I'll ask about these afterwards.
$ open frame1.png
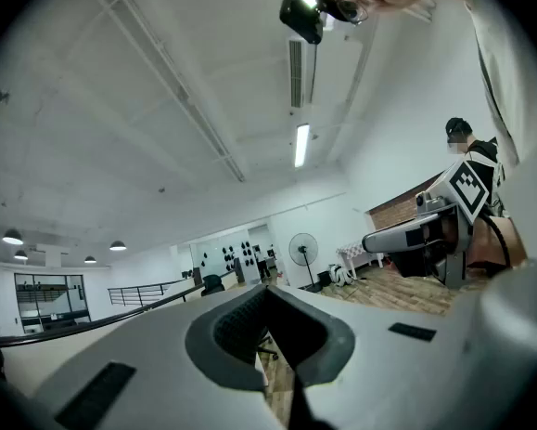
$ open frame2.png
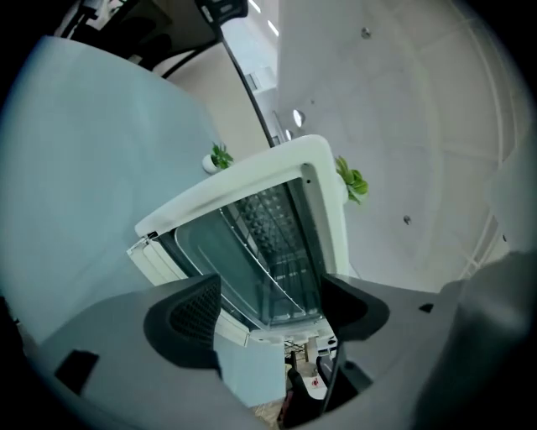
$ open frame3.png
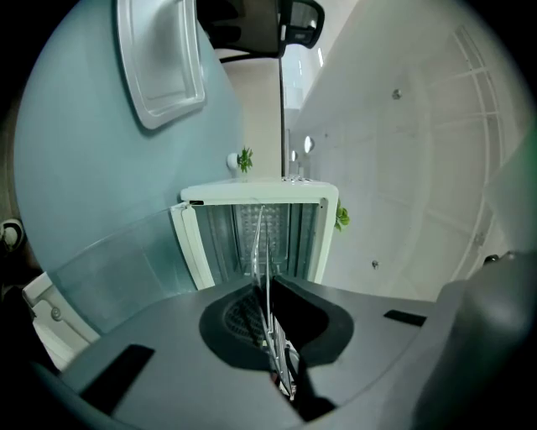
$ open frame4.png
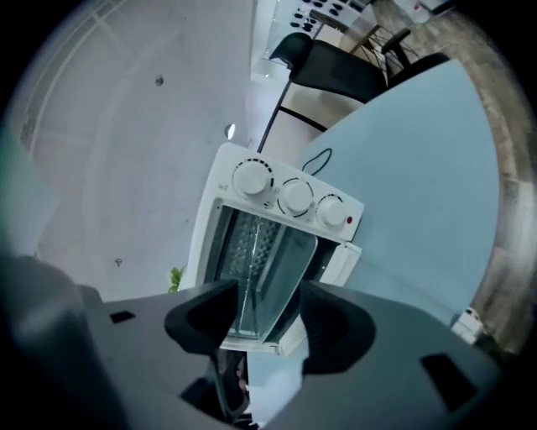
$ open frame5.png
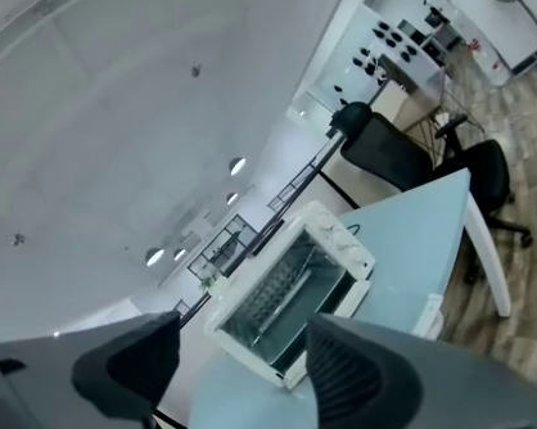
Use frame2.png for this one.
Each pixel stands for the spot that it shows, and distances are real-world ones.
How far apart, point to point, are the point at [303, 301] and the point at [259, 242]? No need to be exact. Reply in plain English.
Looks like 0.2 m.
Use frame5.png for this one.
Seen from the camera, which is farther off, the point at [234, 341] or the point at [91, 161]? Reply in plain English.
The point at [91, 161] is further away.
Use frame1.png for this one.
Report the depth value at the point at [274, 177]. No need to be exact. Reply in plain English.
Maybe 4.2 m.
